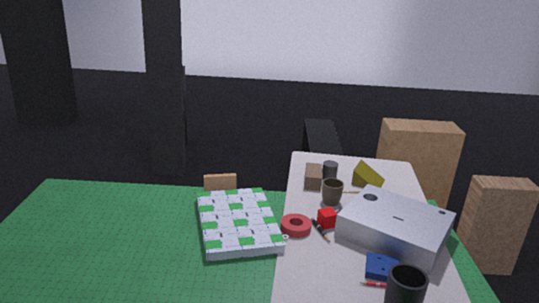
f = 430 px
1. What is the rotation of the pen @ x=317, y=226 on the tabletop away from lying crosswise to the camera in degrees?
69°
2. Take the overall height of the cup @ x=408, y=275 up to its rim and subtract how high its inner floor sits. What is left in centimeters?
7.1 centimetres
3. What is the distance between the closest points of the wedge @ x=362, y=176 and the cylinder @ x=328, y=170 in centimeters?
4.6 centimetres
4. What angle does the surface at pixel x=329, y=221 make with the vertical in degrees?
0°
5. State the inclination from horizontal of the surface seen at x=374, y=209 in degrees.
0°
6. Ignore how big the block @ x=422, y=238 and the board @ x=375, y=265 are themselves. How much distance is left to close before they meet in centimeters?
0.6 centimetres
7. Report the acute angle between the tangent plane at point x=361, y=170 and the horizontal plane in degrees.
30°
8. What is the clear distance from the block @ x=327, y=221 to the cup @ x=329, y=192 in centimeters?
5.3 centimetres
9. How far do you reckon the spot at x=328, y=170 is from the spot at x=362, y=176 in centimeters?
9.5 centimetres
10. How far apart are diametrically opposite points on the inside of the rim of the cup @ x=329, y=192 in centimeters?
4.8 centimetres
